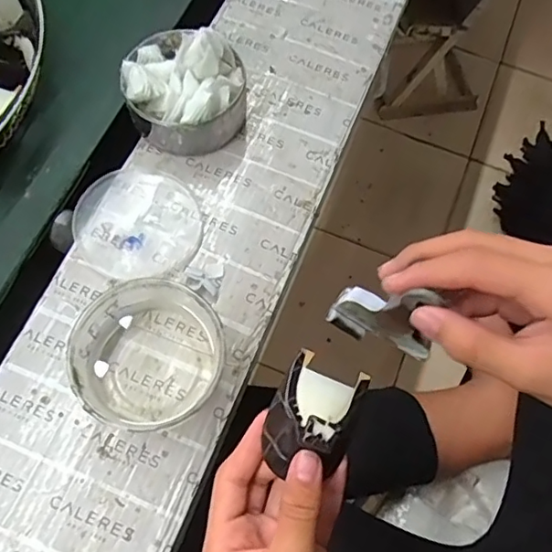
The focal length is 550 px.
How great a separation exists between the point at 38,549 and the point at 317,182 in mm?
403

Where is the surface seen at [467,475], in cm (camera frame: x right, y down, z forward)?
(21.6, 22.5, 62.4)

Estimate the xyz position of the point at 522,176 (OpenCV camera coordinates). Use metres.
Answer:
(0.663, -0.267, 1.494)

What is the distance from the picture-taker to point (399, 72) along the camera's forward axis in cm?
161.3

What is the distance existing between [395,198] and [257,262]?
1.12 meters

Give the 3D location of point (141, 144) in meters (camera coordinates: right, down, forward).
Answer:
(-0.139, -0.135, 0.571)

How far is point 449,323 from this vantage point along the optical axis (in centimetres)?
27.6

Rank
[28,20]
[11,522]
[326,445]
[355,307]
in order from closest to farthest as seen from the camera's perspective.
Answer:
[326,445]
[355,307]
[11,522]
[28,20]

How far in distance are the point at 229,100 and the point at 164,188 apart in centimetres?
10.7

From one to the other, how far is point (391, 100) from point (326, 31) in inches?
43.80

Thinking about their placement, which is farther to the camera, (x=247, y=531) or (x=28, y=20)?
(x=28, y=20)

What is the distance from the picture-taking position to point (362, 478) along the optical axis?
2.044 ft

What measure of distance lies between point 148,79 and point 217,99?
7.1cm

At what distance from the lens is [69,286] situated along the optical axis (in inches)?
19.94

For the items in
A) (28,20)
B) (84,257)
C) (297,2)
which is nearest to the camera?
(84,257)

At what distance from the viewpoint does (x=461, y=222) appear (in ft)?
5.30

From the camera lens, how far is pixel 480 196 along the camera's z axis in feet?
5.32

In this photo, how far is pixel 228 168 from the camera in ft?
1.86

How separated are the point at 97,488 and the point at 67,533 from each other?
0.04 meters

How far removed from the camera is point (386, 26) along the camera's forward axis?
25.88 inches

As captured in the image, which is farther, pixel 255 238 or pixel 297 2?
pixel 297 2

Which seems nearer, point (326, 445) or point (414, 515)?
point (326, 445)

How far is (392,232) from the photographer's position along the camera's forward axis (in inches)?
60.69
